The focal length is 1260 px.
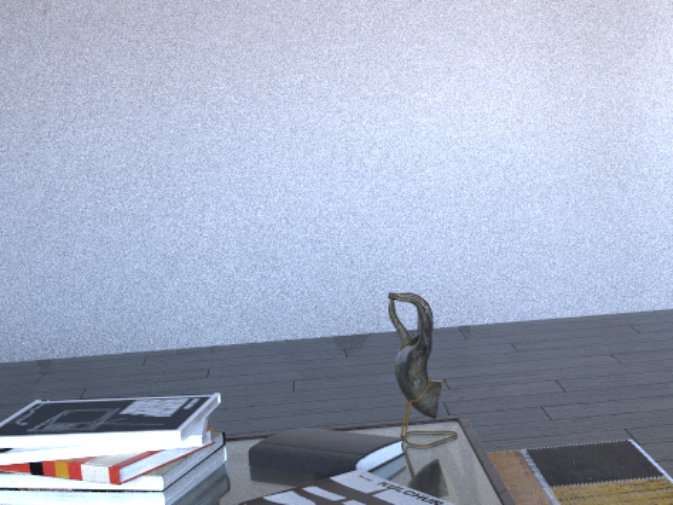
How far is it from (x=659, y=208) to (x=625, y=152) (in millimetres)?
255

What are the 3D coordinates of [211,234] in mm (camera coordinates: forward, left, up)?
(4736, 457, 64)

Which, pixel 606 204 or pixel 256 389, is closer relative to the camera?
pixel 256 389

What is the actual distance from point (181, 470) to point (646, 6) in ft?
11.6

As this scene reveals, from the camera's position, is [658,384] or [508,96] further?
[508,96]

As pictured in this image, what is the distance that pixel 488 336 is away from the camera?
457 centimetres

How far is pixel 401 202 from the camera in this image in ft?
15.6

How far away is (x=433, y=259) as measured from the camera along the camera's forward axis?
4779 millimetres

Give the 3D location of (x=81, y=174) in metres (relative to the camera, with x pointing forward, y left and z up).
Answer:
(4.69, 0.91, 0.27)

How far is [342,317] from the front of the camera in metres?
4.79

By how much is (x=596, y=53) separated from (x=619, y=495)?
242 cm

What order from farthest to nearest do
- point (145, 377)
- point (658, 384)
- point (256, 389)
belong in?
point (145, 377)
point (256, 389)
point (658, 384)

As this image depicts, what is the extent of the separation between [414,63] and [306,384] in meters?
1.35

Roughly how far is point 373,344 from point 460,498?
305cm

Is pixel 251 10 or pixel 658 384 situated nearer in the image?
pixel 658 384

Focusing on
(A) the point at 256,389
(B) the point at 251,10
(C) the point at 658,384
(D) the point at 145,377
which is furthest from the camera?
(B) the point at 251,10

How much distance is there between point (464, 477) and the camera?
162cm

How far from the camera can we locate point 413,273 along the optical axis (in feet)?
15.7

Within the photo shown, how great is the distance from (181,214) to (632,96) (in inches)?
68.3

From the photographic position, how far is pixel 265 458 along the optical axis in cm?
173

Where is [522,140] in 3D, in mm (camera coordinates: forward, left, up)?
(4739, -699, 420)

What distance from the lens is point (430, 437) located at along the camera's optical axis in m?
1.82

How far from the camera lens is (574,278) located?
481 cm
